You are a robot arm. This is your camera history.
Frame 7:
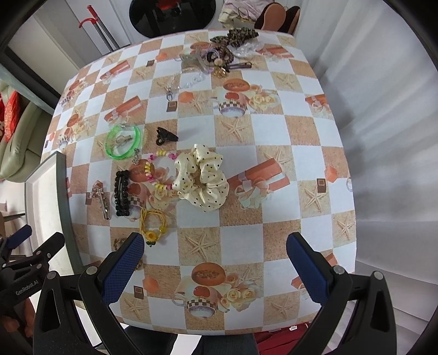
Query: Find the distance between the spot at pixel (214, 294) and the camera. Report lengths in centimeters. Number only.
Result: 23.4
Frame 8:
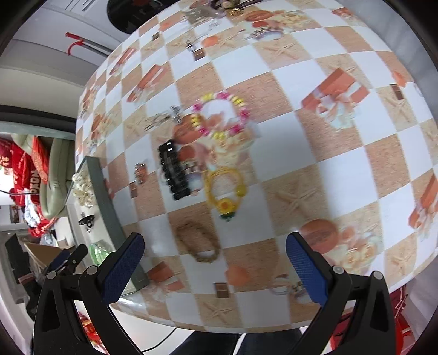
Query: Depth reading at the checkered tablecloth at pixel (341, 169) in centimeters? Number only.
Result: 14.2
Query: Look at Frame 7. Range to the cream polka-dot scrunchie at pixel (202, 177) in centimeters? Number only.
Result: 23.1
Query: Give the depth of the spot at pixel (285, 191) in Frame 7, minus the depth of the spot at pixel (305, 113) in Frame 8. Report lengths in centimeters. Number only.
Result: 10.2
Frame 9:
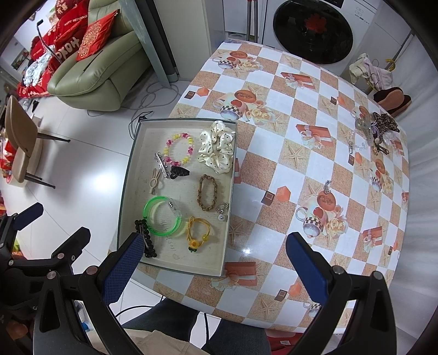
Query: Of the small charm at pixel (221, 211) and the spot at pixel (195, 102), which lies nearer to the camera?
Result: small charm at pixel (221, 211)
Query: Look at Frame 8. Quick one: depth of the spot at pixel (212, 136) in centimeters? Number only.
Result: 20.1
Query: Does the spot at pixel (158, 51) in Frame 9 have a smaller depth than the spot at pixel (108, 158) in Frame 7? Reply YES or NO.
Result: NO.
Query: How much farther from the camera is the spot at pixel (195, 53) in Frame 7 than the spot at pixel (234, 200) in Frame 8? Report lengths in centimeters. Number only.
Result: 9.7
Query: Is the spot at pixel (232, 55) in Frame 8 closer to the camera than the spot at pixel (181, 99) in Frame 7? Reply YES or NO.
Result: YES.
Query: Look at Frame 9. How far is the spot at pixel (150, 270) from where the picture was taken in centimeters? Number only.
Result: 29.9
